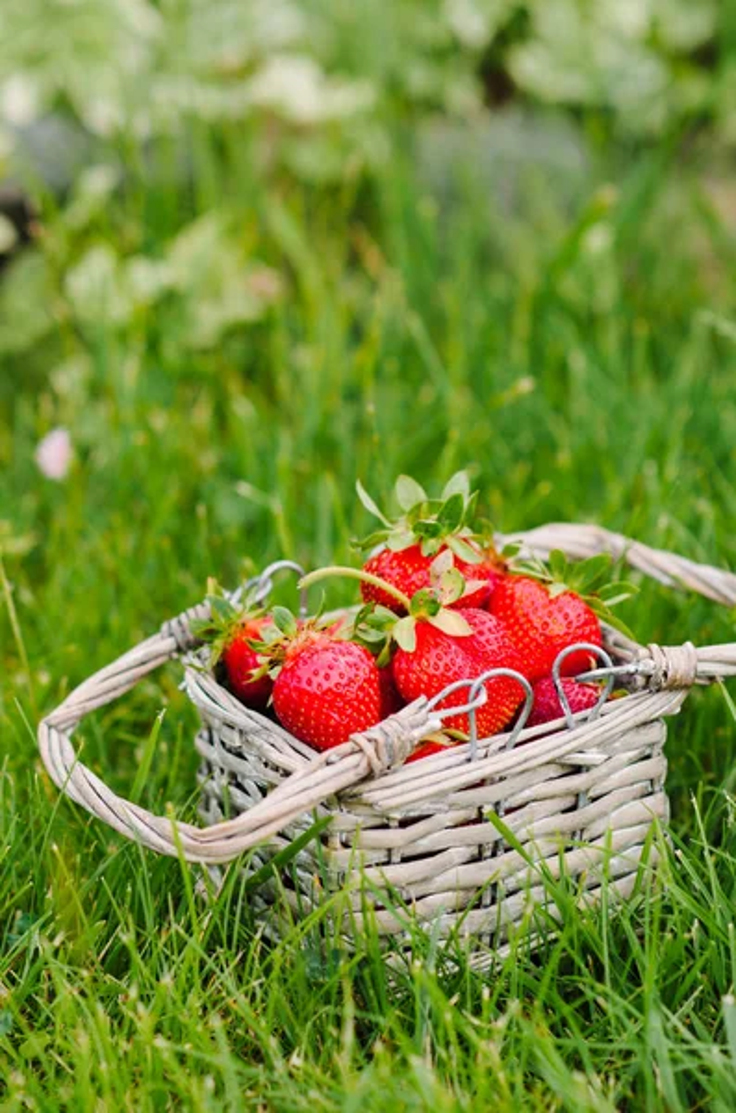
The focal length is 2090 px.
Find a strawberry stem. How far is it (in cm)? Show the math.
Position in the image: (355, 575)
Edge pixels: (310, 572), (410, 600)
Size in the image = √((410 − 310)² + (600 − 572)²) = 104 px
True size ≈ 3.2 cm
Depth = focal length × true size / size in the image = 2090 × 3.2 / 104 = 64.3 cm
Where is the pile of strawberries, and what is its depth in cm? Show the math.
Position in the image: (418, 629)
Edge pixels: (214, 666), (629, 592)
Size in the image = √((629 − 214)² + (666 − 592)²) = 422 px
True size ≈ 13.1 cm
Depth = focal length × true size / size in the image = 2090 × 13.1 / 422 = 64.9 cm
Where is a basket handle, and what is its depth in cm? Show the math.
Position in the image: (243, 826)
Edge pixels: (39, 748), (399, 763)
Size in the image = √((399 − 39)² + (763 − 748)²) = 360 px
True size ≈ 10.3 cm
Depth = focal length × true size / size in the image = 2090 × 10.3 / 360 = 59.8 cm
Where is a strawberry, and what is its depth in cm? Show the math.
Position in the image: (429, 544)
Edge pixels: (366, 538), (499, 557)
Size in the image = √((499 − 366)² + (557 − 538)²) = 134 px
True size ≈ 4.2 cm
Depth = focal length × true size / size in the image = 2090 × 4.2 / 134 = 65.5 cm
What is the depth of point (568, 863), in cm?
63.5
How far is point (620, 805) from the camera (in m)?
0.647
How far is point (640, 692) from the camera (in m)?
0.635
